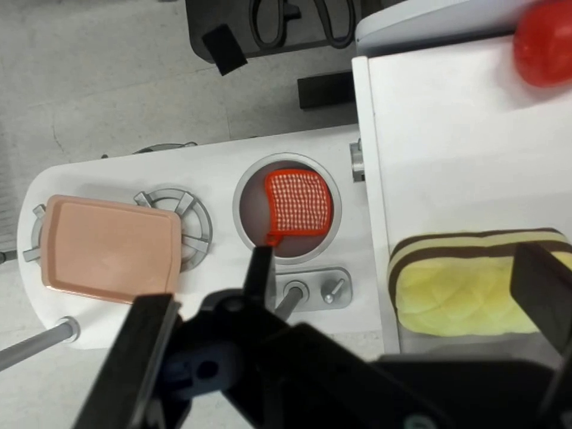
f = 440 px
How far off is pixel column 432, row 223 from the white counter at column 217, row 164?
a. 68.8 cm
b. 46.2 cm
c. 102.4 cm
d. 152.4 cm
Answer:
b
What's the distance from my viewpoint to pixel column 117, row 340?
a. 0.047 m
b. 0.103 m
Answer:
b
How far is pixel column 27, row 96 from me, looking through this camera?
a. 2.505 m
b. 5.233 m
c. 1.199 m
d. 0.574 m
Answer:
c
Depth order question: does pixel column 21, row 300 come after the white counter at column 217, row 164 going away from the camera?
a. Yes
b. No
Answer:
a
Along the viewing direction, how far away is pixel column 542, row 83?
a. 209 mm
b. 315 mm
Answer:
a
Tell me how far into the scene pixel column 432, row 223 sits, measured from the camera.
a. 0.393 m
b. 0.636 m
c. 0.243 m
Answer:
c
